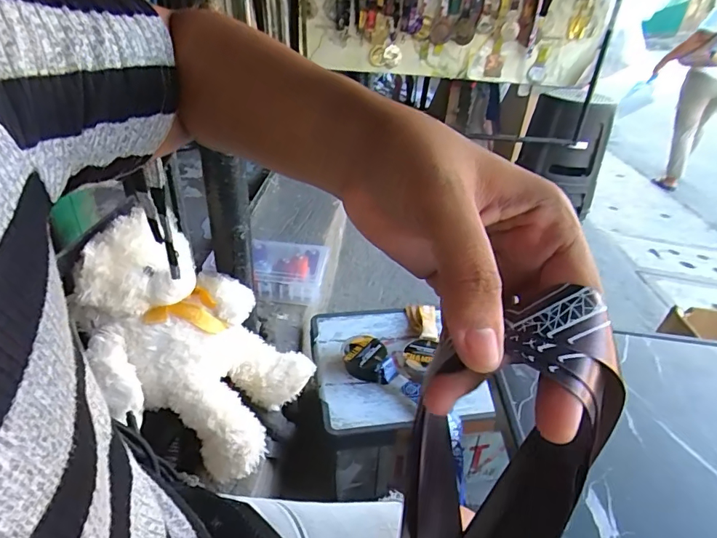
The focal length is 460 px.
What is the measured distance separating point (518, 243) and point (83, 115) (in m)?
0.210

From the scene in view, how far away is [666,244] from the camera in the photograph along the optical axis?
2.347 meters

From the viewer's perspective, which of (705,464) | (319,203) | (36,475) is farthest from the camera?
(319,203)

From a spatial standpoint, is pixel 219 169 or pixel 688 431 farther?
pixel 219 169

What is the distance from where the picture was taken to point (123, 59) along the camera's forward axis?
0.802 ft

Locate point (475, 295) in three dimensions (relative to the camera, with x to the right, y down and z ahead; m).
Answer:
(0.035, 0.008, 0.138)

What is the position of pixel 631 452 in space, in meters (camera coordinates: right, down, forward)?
(0.173, 0.116, 0.291)

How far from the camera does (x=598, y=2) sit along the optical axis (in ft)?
4.281

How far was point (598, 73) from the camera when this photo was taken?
1532mm

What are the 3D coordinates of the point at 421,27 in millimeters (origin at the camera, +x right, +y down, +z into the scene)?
(213, -820, 1560)

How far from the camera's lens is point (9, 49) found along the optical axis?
0.187 m

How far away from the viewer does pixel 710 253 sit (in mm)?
2271

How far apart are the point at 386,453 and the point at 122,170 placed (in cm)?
57.0

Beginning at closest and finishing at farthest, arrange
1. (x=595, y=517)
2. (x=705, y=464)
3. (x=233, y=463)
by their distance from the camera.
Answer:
(x=595, y=517), (x=705, y=464), (x=233, y=463)

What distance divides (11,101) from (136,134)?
8.4 centimetres

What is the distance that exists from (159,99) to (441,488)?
0.887 ft

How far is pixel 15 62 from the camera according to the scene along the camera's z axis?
0.621 feet

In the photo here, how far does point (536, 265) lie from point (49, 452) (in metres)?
0.178

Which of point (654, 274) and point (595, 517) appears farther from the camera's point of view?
point (654, 274)

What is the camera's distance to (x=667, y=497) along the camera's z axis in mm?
267

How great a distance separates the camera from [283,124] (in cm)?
23.4

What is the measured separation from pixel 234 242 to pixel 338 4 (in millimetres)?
1313

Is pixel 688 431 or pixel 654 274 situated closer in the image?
pixel 688 431
